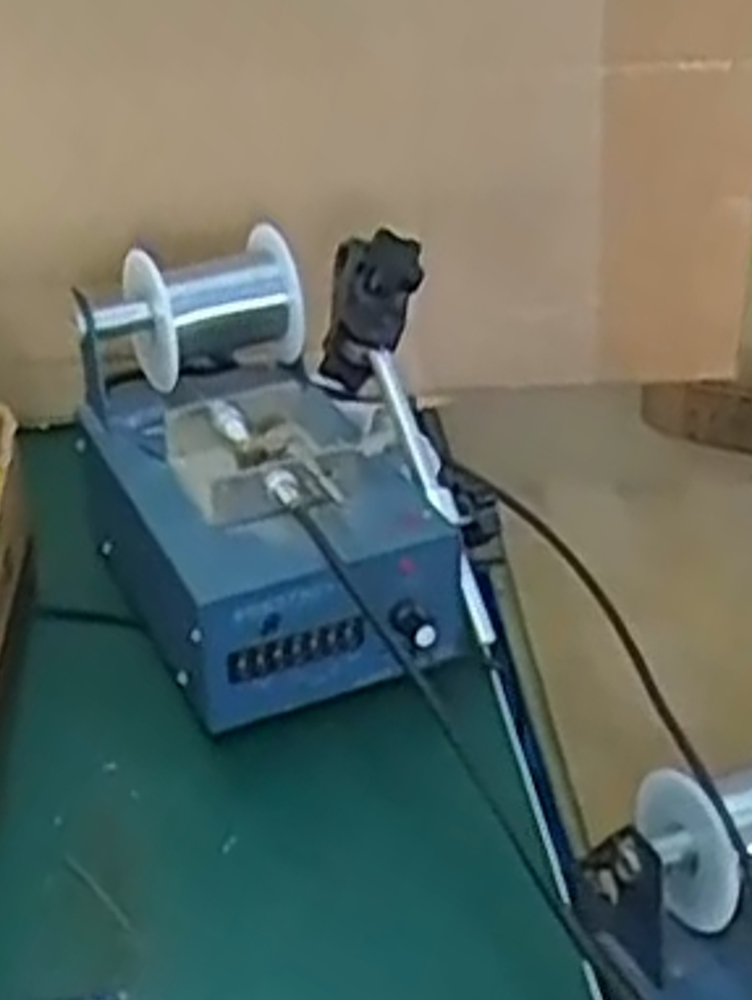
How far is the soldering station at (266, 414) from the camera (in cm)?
68.0
